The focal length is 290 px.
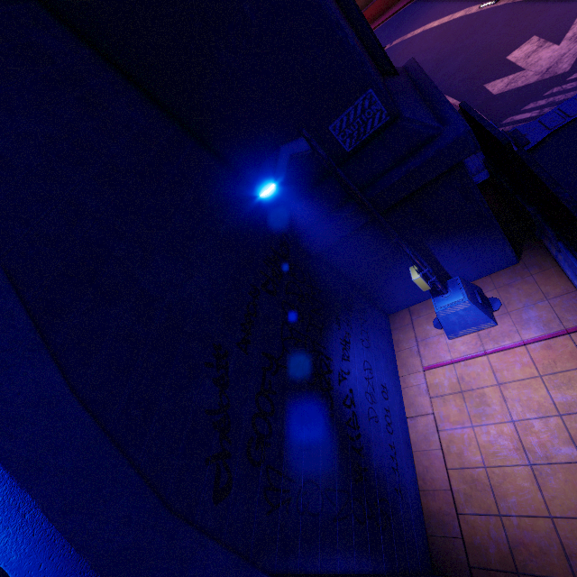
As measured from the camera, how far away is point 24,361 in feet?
7.28

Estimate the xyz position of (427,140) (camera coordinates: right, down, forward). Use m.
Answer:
(2.36, -2.51, 4.88)

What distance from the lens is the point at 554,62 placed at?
929 cm

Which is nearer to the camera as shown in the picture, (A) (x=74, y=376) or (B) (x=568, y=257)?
(A) (x=74, y=376)

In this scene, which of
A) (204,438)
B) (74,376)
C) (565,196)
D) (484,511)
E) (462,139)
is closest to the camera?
(74,376)

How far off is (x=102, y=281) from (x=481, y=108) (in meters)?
13.5

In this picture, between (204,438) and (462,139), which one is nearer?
(204,438)

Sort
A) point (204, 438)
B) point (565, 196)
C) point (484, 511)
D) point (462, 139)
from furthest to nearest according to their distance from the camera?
point (484, 511) → point (462, 139) → point (565, 196) → point (204, 438)

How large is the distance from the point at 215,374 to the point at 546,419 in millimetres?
5747

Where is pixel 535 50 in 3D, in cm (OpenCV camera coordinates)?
(872, -843, 1020)

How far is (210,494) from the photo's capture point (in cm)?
306

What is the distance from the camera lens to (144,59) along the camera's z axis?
15.4ft

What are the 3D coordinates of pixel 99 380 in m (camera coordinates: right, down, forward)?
(-1.83, 0.89, 2.79)

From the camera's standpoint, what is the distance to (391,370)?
7.30 metres

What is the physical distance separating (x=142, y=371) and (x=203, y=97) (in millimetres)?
4651

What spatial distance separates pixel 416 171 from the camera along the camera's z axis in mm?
5004

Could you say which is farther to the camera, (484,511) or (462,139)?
(484,511)

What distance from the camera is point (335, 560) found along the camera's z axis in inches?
150

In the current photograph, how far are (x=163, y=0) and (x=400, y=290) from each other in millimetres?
7367

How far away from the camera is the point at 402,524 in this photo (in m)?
5.08

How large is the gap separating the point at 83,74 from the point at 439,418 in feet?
29.3

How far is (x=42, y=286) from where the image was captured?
2785mm

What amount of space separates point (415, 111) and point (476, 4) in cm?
1691
